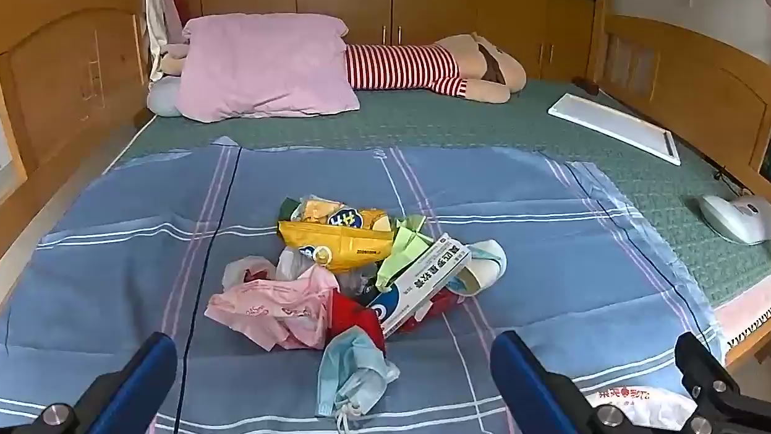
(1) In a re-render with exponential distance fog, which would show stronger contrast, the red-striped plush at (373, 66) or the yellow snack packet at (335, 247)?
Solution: the yellow snack packet
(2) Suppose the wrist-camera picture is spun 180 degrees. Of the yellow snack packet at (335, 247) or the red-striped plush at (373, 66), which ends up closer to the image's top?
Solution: the yellow snack packet
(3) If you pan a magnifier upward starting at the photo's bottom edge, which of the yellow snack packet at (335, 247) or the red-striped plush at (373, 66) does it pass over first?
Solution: the yellow snack packet
